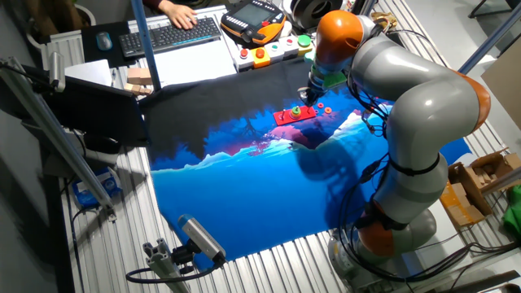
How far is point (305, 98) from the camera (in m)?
1.295
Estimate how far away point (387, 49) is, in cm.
86.2
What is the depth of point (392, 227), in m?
0.913
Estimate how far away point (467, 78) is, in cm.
77.3
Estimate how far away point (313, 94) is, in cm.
128.9
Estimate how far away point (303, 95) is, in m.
1.289
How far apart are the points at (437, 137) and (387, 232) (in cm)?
30.5
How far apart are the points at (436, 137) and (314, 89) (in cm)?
57.3
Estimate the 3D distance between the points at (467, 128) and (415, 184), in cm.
16.9
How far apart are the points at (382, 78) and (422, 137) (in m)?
0.192
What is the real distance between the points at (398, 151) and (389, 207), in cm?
18.6
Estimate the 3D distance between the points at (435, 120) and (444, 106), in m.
0.032
